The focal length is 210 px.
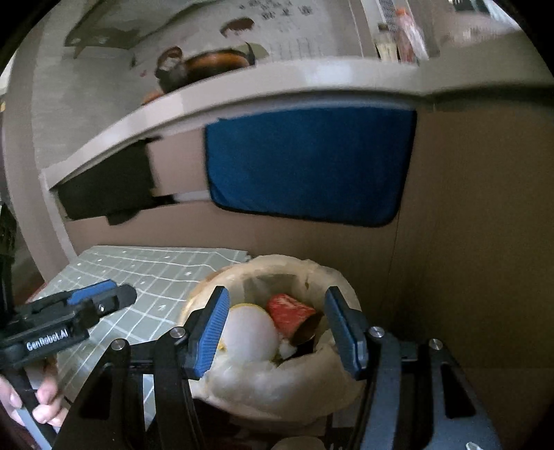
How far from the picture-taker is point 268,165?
0.358 meters

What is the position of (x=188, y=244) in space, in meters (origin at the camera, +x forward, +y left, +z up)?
(0.495, 0.212, -0.022)

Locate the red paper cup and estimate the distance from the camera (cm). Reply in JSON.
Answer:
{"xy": [291, 313], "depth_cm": 33.0}

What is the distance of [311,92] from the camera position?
0.285 m

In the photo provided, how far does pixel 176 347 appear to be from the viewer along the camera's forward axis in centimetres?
6.8

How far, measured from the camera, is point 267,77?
266 mm

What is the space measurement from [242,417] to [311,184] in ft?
1.164

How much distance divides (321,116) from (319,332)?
0.330 meters

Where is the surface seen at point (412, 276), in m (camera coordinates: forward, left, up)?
(0.378, -0.288, -0.084)

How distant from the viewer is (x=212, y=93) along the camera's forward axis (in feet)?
0.961

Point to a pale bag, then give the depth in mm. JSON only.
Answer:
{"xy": [311, 390], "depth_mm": 172}

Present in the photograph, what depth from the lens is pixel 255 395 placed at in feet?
0.558

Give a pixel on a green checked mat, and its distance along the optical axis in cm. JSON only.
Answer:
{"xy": [155, 270], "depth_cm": 41.7}

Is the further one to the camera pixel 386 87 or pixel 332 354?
pixel 386 87

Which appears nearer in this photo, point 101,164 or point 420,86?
point 420,86

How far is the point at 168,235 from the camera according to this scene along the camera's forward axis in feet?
1.630

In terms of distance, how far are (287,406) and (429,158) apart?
399mm

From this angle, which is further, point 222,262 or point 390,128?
point 222,262

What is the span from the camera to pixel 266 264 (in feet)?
1.174

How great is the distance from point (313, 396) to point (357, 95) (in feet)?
1.378

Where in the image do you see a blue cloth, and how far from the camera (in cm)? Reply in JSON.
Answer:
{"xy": [308, 163], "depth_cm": 34.2}
